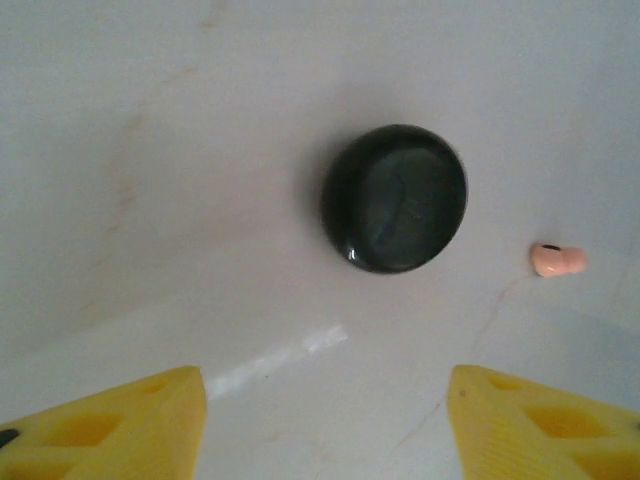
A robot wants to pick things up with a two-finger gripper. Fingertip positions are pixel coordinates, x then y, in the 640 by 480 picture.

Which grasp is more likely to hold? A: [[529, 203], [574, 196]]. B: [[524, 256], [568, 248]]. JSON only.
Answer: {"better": "B", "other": "misses"}

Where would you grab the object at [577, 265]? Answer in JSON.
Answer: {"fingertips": [[535, 298], [557, 219]]}

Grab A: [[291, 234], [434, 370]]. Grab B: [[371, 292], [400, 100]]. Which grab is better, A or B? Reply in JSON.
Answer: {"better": "B", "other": "slips"}

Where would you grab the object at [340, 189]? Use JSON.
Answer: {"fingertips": [[358, 297], [394, 92]]}

